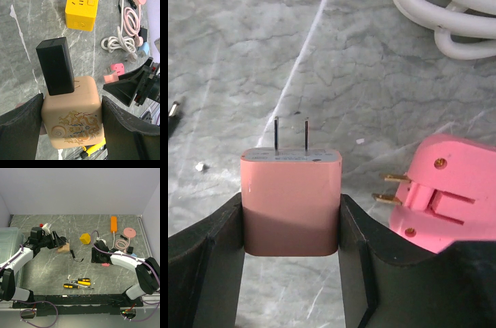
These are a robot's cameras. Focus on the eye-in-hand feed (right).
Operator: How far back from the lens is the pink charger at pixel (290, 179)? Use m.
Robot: The camera is 0.117 m from the pink charger at pixel (290, 179).
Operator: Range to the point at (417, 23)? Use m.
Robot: Around 0.141 m.
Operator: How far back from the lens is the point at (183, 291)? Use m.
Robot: Its depth is about 0.062 m.
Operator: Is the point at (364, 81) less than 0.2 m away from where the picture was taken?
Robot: yes
